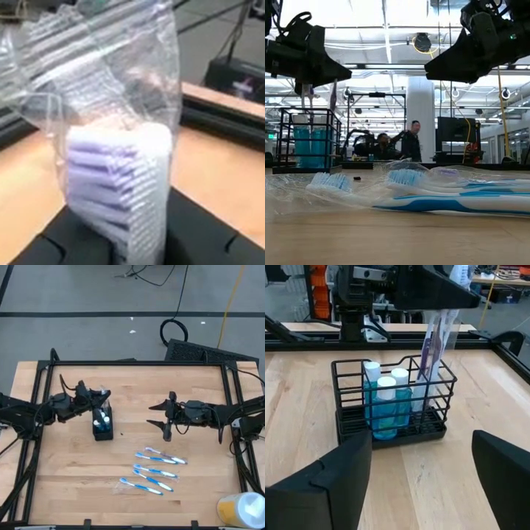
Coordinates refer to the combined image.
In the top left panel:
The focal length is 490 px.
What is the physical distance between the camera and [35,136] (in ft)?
1.854

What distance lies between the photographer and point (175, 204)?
0.088 metres

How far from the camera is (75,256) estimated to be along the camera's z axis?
0.068 m

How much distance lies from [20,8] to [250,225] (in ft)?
13.598

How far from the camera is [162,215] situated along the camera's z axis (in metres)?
0.081

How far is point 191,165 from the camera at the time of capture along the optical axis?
575 mm

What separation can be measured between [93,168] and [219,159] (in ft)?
1.751

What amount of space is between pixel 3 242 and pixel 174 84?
332 millimetres

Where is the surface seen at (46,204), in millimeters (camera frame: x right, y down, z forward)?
(-80, 66, 450)

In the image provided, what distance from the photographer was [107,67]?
0.093 m

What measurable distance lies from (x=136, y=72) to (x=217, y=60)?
3.314 m

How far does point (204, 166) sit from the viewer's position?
0.577m

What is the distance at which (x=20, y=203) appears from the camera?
1.449 ft

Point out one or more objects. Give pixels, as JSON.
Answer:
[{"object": "plastic-wrapped toothbrush", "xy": [117, 128]}]

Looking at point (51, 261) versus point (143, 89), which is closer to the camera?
point (51, 261)

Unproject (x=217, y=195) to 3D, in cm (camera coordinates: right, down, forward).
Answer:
(8.5, 6.4, 52.5)

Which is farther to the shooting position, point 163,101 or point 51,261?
point 163,101
